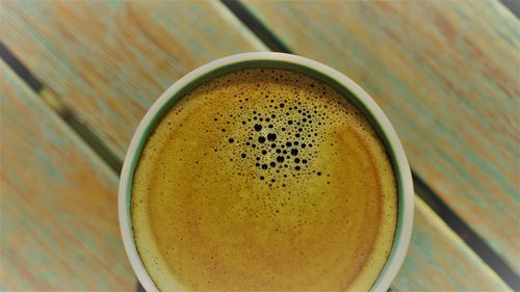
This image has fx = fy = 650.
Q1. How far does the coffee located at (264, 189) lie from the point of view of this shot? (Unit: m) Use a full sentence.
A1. The distance from the camera to the coffee located at (264, 189) is 0.179 meters.

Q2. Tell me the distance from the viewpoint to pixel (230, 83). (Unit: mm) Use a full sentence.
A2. The camera is separated from pixel (230, 83) by 180 millimeters.

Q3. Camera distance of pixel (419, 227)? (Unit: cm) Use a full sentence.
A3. Along the camera's viewing axis, pixel (419, 227) is 19.3 centimeters out.

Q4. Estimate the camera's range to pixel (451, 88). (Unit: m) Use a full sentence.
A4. From the lens, pixel (451, 88) is about 0.196 meters away.

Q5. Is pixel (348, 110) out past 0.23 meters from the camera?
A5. No.

